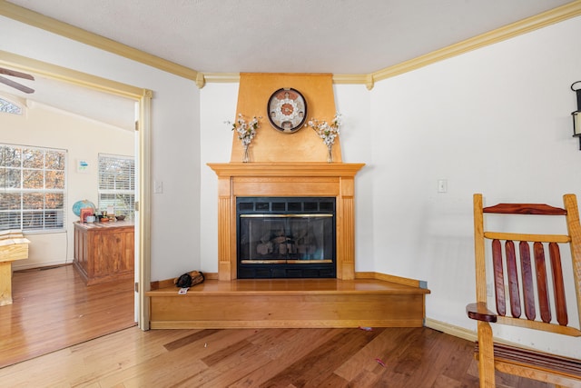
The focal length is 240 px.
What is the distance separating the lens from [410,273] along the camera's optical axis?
232cm

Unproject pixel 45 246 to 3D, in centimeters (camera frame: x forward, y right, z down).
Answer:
(410, -416, 90)

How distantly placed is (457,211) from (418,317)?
1028mm

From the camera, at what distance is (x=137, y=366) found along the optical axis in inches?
65.8

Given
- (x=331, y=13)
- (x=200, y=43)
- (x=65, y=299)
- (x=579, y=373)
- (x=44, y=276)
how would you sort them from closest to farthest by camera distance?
(x=579, y=373), (x=331, y=13), (x=200, y=43), (x=65, y=299), (x=44, y=276)

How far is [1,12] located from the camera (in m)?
1.63

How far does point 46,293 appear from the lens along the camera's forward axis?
298cm

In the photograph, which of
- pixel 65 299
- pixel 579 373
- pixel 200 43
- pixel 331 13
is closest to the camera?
pixel 579 373

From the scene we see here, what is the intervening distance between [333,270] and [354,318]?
1.62ft

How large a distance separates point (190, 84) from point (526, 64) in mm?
2922

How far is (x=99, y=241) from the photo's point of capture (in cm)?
343

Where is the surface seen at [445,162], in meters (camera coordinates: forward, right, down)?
(2.17, 1.39, -0.29)

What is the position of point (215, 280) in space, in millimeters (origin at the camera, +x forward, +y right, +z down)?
(2469, -768, 884)

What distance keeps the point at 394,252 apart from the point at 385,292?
443mm

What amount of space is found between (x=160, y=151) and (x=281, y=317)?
1920mm

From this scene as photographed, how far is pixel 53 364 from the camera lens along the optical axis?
169 cm

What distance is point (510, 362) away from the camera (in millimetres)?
1117

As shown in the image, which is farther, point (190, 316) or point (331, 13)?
point (190, 316)

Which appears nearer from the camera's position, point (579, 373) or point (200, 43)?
point (579, 373)

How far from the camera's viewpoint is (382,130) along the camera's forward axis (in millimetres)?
2527

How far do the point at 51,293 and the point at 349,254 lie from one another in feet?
11.9

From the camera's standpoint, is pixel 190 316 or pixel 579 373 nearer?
pixel 579 373

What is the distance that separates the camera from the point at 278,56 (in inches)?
88.7
